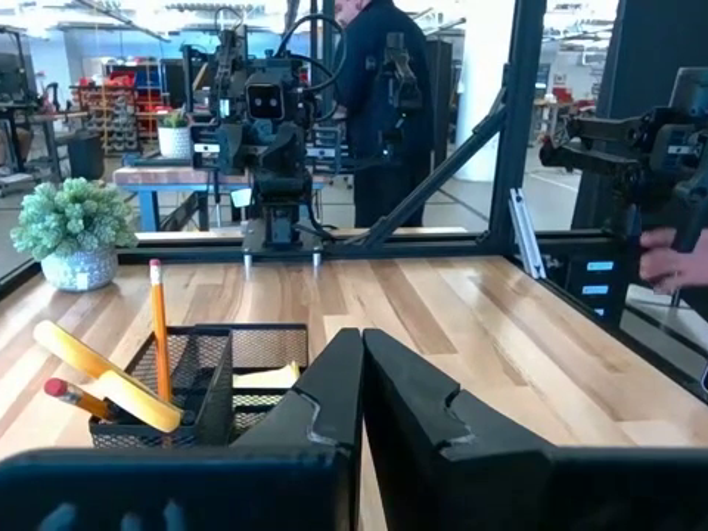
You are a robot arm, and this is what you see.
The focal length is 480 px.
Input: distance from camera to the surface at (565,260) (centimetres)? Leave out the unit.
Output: 84.2
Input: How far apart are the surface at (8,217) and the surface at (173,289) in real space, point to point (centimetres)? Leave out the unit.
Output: 446.6
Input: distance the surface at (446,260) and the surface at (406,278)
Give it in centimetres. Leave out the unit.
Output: 11.0
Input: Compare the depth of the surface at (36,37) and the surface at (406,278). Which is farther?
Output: surface at (36,37)
